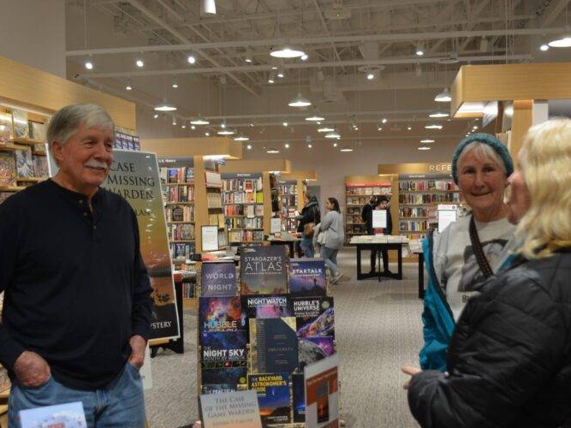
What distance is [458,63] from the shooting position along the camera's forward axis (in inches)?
866

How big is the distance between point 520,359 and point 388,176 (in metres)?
24.1

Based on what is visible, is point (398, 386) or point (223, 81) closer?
point (398, 386)

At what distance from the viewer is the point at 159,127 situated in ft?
72.3

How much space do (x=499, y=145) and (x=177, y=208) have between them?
32.3ft

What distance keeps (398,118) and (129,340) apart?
23845 millimetres

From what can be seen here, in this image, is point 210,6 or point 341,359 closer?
point 341,359

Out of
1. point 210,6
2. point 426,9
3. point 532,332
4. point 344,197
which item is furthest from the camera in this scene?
point 344,197

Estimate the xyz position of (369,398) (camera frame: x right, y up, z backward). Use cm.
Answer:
(70, -154, -586)

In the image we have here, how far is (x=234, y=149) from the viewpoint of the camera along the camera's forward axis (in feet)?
41.5

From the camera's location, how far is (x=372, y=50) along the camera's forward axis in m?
18.3

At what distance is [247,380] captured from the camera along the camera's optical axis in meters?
4.27

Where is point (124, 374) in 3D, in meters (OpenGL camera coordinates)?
(-0.54, -0.54, -2.35)

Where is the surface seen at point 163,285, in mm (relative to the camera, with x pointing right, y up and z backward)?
(-791, -462, -4520)

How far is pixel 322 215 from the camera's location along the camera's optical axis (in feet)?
98.0

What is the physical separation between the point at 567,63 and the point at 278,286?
15.3 ft

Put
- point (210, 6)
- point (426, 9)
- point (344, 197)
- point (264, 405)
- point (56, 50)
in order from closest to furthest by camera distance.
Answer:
point (264, 405) → point (56, 50) → point (210, 6) → point (426, 9) → point (344, 197)

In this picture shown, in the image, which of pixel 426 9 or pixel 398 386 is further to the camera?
pixel 426 9

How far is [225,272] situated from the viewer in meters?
4.38

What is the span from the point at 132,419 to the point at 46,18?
6.71 meters

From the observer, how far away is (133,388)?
2.38 m

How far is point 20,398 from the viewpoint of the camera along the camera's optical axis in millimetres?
2170

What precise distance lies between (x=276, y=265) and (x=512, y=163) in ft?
6.95
